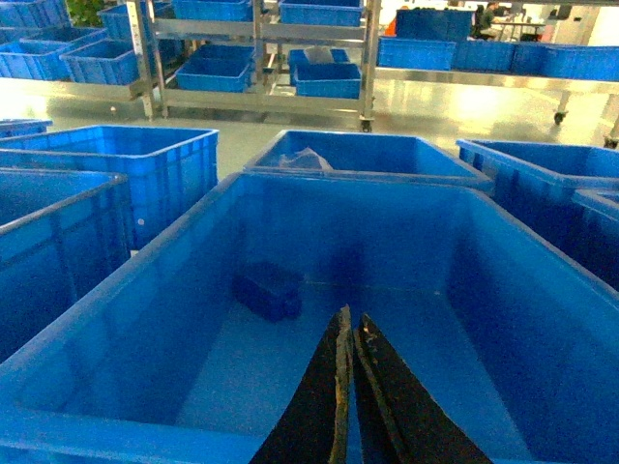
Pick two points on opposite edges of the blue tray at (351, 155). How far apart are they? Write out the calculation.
Physical size ≈ 34.4 cm
Edge pixels: (264, 148), (467, 165)
Size in pixels = √((467 - 264)² + (165 - 148)²) = 204 px
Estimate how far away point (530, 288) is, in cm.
33.7
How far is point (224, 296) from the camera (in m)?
0.469
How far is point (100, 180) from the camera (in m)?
0.491
